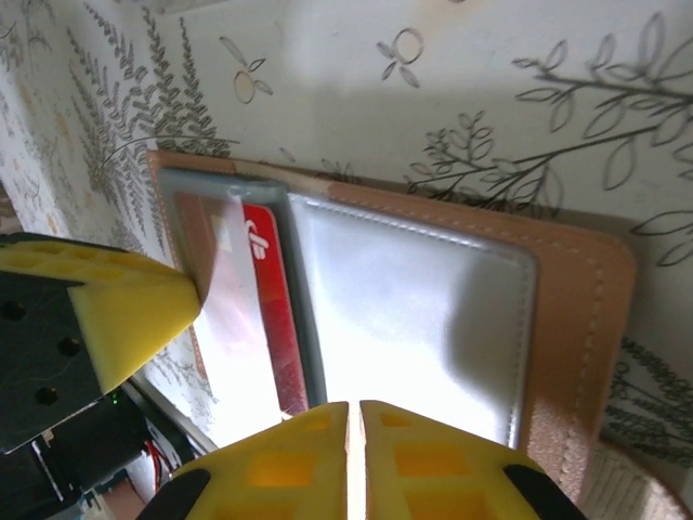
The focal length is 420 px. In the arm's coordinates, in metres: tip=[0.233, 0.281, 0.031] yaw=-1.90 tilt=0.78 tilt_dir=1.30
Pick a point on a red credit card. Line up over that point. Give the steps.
Red credit card: at (261, 224)
Where the gripper would land: (390, 391)
Error right in the picture ~ -0.039 m
Error up in the picture ~ 0.033 m
Picture right, in the arm's axes = (cos(yaw), sin(yaw)) = (cos(-1.90), sin(-1.90)) = (-0.323, -0.946)
Picture up, in the arm's axes = (-sin(yaw), cos(yaw)) = (0.946, -0.323)
Move = error right * picture right + error up * picture up = -0.039 * (-0.323, -0.946) + 0.033 * (0.946, -0.323) = (0.044, 0.026) m
New position = tip + move = (0.233, 0.281) + (0.044, 0.026) = (0.277, 0.307) m
Distance to move = sqrt(0.044**2 + 0.026**2) = 0.051 m
Lined up to begin with (within 0.02 m)? 0.051 >= 0.02, so no
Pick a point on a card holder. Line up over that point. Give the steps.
Card holder: at (527, 293)
Where the gripper would land: (390, 391)
Error right in the picture ~ 0.026 m
Error up in the picture ~ 0.038 m
Picture right, in the arm's axes = (cos(yaw), sin(yaw)) = (cos(-1.90), sin(-1.90)) = (-0.323, -0.946)
Picture up, in the arm's axes = (-sin(yaw), cos(yaw)) = (0.946, -0.323)
Move = error right * picture right + error up * picture up = 0.026 * (-0.323, -0.946) + 0.038 * (0.946, -0.323) = (0.028, -0.037) m
New position = tip + move = (0.233, 0.281) + (0.028, -0.037) = (0.261, 0.244) m
Distance to move = sqrt(0.028**2 + (-0.037)**2) = 0.046 m
Lined up to begin with (within 0.02 m)? 0.046 >= 0.02, so no
